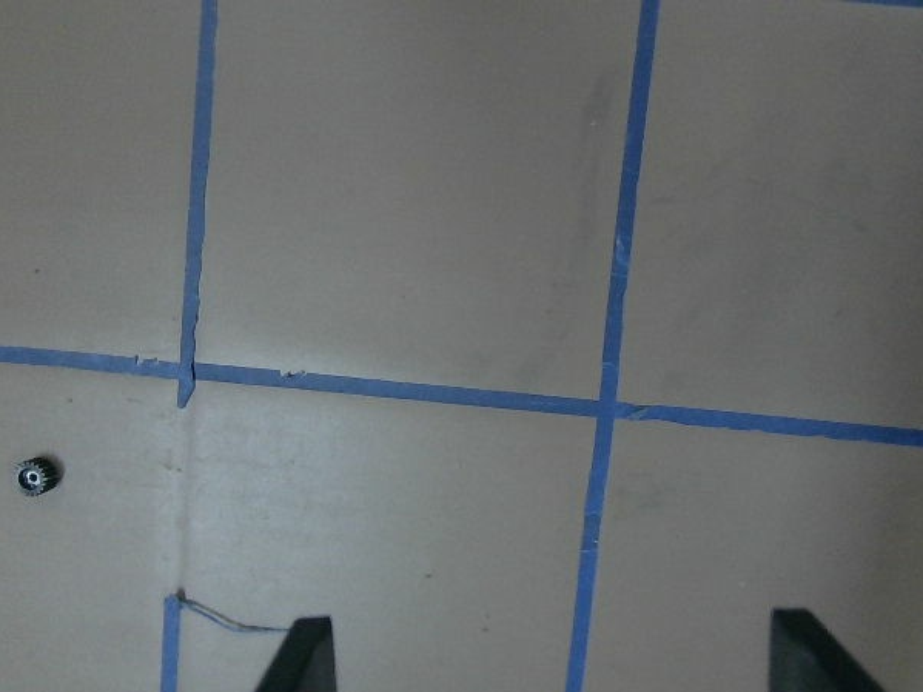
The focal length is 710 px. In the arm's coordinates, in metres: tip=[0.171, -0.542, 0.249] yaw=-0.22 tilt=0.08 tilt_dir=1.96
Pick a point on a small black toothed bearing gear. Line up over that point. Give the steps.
Small black toothed bearing gear: at (37, 473)
Spot straight below the gripper: (537, 457)
Offset right in the picture ~ -0.293 m
Offset up in the picture ~ -0.005 m
Picture right, in the arm's axes = (cos(yaw), sin(yaw)) = (cos(-0.22), sin(-0.22)) = (0.976, -0.218)
Picture up, in the arm's axes = (-sin(yaw), cos(yaw)) = (0.218, 0.976)
Move = offset right * picture right + offset up * picture up = -0.293 * (0.976, -0.218) + (-0.005) * (0.218, 0.976) = (-0.287, 0.059) m
New position = tip + move = (0.171, -0.542) + (-0.287, 0.059) = (-0.116, -0.483) m
Length of the move = sqrt((-0.287)**2 + 0.059**2) = 0.293 m
Already lined up (within 0.02 m)? 0.293 >= 0.02, so no
